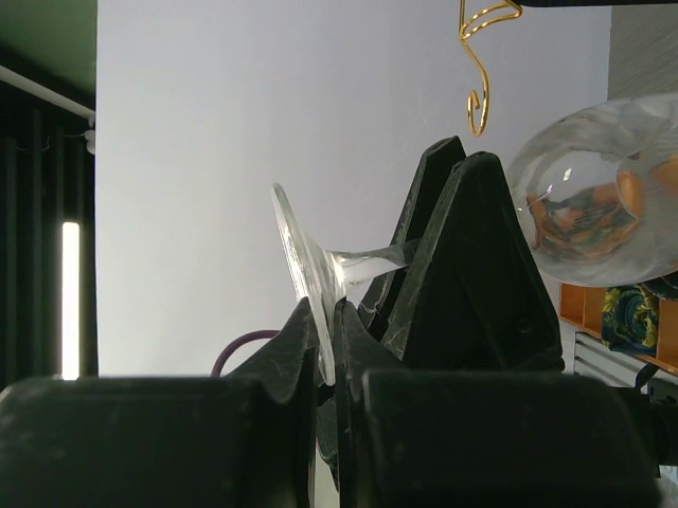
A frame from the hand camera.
### Which has the lower depth value, point 581,291 or point 96,239? Reply in plain English.
In the depth comparison of point 581,291 and point 96,239, the closer one is point 581,291.

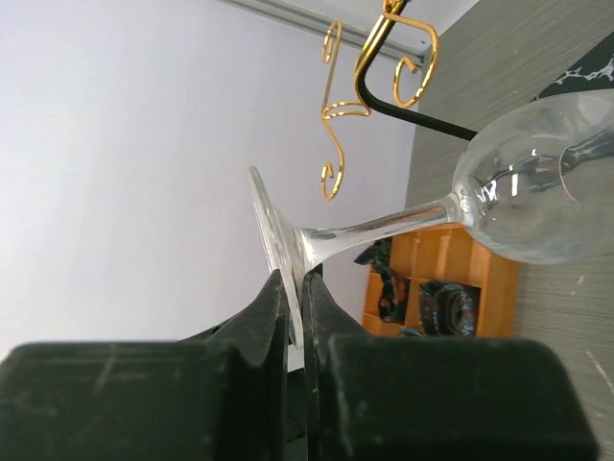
### Which has the lower depth value, point 249,68 or point 518,218? Reply in plain English.
In the depth comparison of point 249,68 and point 518,218, the closer one is point 518,218.

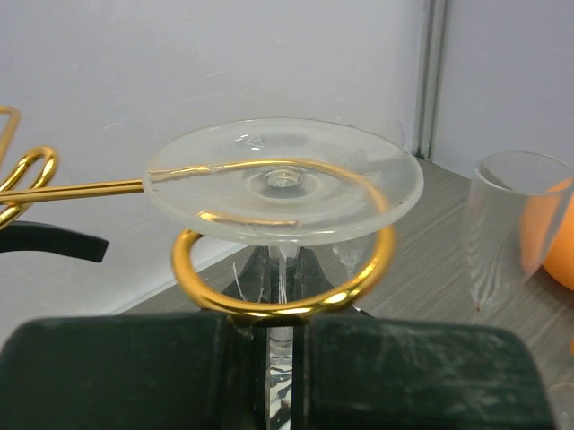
### Which has the lower depth value, point 119,312 or point 55,239? Reply in plain English.
In the depth comparison of point 119,312 and point 55,239, the closer one is point 55,239.

